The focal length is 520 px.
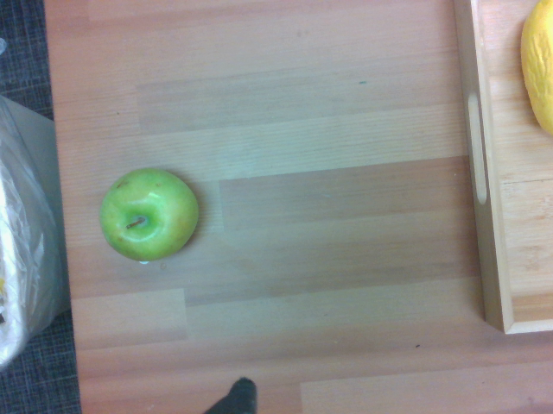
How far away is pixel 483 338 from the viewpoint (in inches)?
16.48

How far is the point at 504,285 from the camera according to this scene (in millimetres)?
372

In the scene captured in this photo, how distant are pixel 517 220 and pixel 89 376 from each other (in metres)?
0.36

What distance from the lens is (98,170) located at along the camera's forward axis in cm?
43.1

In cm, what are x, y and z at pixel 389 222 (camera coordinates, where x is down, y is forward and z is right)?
(1.7, 42.5, 9.0)

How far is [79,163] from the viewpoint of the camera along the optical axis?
0.43 metres

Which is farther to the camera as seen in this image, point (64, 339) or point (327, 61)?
point (64, 339)

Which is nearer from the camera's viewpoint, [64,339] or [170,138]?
[170,138]

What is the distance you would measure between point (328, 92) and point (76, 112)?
20.8 cm

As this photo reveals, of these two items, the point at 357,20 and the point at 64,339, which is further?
the point at 64,339

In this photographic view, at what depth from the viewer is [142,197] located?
0.38m

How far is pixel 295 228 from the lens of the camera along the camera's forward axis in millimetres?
426

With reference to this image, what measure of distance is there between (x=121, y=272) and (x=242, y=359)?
0.394 feet

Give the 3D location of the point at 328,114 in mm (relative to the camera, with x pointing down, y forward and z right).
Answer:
(-72, 430, 42)

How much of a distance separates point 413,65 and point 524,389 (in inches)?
10.74

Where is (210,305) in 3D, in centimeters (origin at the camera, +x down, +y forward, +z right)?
(8.4, 42.4, -5.4)

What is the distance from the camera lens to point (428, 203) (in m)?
0.42

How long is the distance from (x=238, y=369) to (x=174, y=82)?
240mm

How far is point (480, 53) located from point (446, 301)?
0.19 meters

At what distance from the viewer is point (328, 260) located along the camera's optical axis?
424 millimetres

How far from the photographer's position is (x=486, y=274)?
0.41 metres
